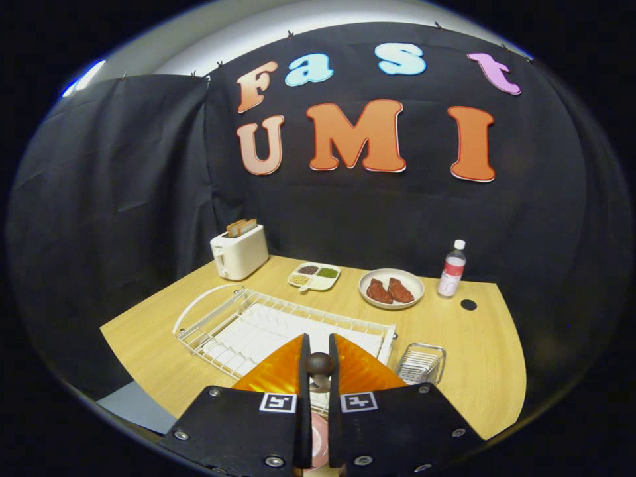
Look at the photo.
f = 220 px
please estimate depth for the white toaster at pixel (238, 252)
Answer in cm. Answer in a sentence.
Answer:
From where the picture was taken, the white toaster at pixel (238, 252) is about 65.9 cm away.
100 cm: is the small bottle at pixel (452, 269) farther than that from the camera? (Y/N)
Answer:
N
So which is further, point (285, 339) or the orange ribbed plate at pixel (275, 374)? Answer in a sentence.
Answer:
Of point (285, 339) and the orange ribbed plate at pixel (275, 374), the camera is farther from point (285, 339).
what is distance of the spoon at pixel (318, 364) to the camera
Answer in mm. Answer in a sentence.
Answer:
The estimated depth of the spoon at pixel (318, 364) from the camera is 92 mm.
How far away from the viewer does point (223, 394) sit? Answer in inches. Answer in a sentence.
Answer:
The estimated depth of point (223, 394) from the camera is 2.3 in.
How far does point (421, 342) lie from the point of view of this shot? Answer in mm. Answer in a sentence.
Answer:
In camera coordinates, point (421, 342) has a depth of 385 mm.
